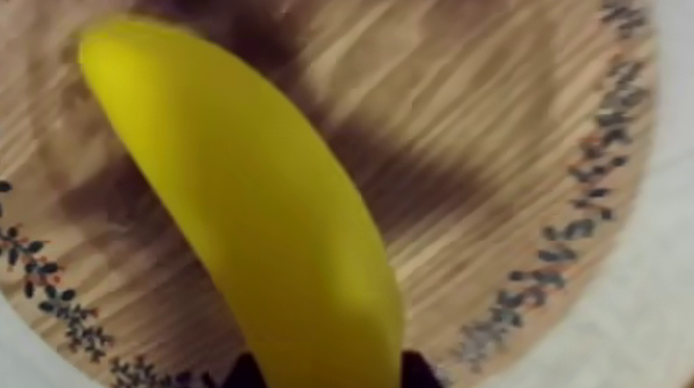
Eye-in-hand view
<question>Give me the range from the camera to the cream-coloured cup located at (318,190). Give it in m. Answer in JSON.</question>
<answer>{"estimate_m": null}</answer>
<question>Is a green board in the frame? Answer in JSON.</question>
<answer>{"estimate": false}</answer>
